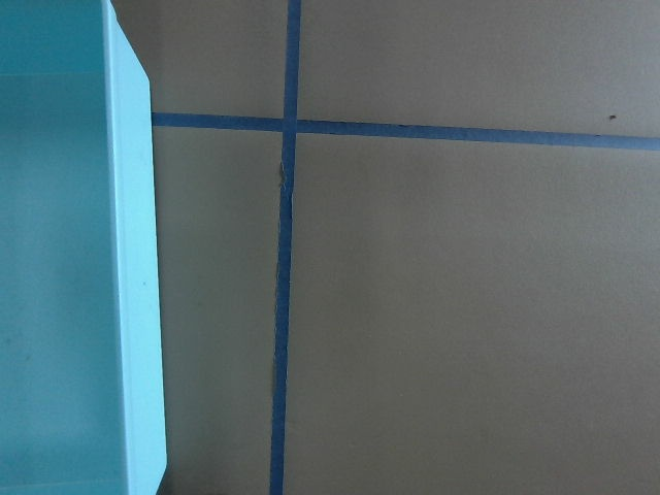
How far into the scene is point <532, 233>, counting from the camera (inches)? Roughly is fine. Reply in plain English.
From the viewpoint of this photo, point <532, 233> is 15 in away.
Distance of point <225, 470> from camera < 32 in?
yes
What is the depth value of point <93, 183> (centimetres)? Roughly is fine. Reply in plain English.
Along the camera's viewing axis, point <93, 183> is 35 cm out.
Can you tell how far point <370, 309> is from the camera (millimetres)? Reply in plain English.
The range from the camera to point <370, 309> is 372 mm.
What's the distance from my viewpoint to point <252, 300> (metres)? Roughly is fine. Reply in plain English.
Point <252, 300> has a depth from the camera of 0.37 m.
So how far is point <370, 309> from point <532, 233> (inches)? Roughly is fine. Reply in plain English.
From point <370, 309> to point <532, 233> it is 6 in.
